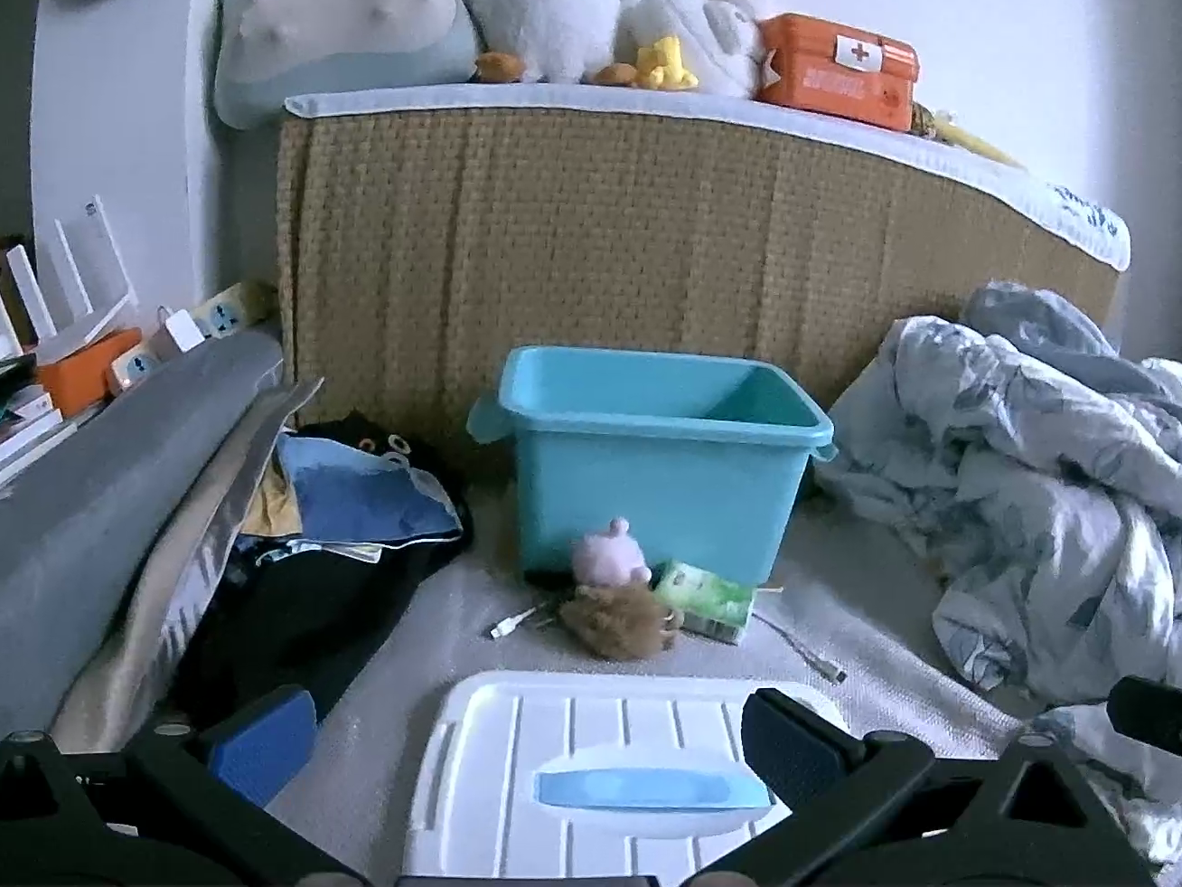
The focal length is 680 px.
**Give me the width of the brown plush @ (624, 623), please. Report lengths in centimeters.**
About 7.3 cm.

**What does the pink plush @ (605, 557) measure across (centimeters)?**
Probably around 5.2 cm.

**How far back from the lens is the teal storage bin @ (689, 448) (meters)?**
Estimated at 0.481 m.

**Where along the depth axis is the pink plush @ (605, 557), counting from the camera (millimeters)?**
It's 485 mm away.

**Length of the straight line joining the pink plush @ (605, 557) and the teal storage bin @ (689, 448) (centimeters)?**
That's roughly 10.1 cm.

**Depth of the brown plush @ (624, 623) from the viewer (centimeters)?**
The camera is 46.1 cm from the brown plush @ (624, 623).

